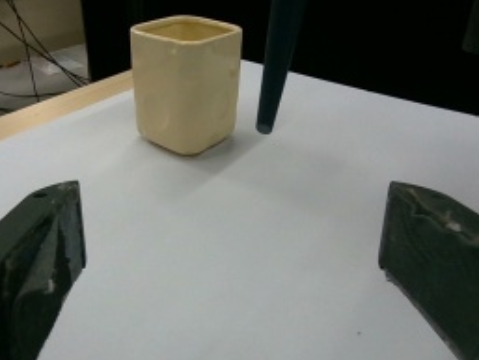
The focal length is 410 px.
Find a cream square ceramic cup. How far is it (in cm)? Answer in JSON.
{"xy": [185, 47], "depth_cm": 32.8}
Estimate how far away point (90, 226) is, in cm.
30.5
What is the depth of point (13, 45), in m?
1.589
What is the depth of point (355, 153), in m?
0.410
